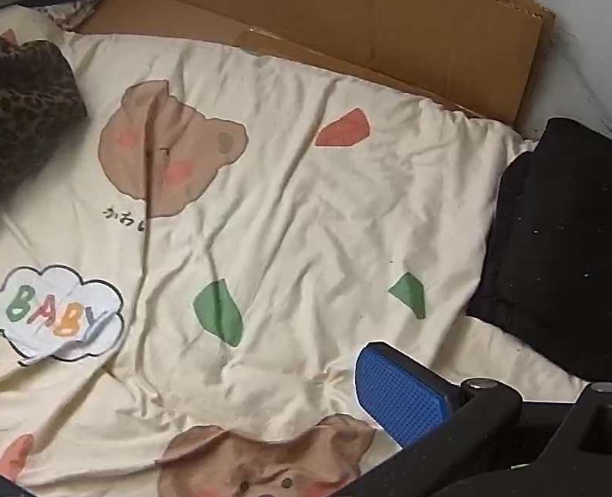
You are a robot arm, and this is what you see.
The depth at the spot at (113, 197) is 678 mm.
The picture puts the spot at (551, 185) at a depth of 652 mm.
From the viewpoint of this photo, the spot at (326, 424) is 550 mm away.
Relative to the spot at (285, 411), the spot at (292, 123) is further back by 182 mm.
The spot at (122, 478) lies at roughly 514 mm from the camera.
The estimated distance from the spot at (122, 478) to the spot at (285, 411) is 174 mm.
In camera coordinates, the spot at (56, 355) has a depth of 571 mm.
